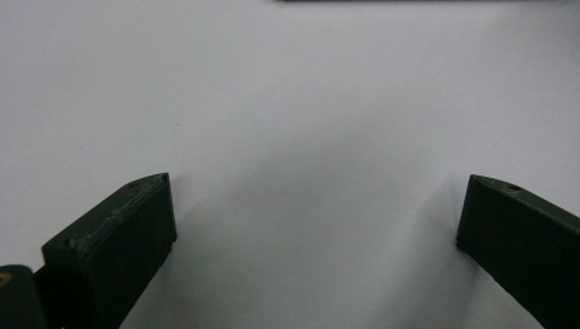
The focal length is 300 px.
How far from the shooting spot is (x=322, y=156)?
0.111m

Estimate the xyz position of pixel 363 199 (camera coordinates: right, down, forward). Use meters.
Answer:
(0.025, 0.012, 0.104)

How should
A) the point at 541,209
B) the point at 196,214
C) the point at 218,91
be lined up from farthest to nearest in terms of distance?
the point at 218,91 > the point at 196,214 > the point at 541,209

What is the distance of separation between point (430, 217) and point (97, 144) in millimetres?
125

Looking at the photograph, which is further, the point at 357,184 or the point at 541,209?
the point at 357,184

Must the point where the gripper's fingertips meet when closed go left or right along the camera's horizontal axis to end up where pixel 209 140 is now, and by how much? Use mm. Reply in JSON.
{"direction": "left", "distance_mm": 40}

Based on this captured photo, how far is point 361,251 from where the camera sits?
0.096 meters

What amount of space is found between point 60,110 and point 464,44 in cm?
17.8

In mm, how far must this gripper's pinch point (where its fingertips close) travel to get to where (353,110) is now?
34

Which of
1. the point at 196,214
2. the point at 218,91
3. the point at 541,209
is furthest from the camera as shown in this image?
the point at 218,91

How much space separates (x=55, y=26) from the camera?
0.142 metres

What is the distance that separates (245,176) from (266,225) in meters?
0.020

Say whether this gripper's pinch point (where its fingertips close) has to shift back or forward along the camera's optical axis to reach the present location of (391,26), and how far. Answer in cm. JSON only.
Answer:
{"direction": "forward", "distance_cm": 2.8}

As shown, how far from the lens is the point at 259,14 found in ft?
0.476

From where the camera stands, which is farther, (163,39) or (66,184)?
(163,39)

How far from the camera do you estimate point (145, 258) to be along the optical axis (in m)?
0.069

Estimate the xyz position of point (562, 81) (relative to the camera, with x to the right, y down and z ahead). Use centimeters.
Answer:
(11.7, -3.6, 12.6)

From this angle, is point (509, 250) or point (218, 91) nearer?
point (509, 250)

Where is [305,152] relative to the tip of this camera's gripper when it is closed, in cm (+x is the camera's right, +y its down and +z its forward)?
(-0.4, -1.2, -0.2)

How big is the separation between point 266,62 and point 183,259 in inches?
3.43

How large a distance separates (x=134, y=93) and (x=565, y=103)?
0.179m

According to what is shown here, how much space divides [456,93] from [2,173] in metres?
0.179

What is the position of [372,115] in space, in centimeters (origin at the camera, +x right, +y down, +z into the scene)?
(3.3, -2.0, 11.9)

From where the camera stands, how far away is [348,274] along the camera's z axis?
0.093 m

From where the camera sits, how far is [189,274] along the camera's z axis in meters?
0.093

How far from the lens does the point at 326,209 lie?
4.02 inches

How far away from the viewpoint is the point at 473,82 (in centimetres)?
12.6
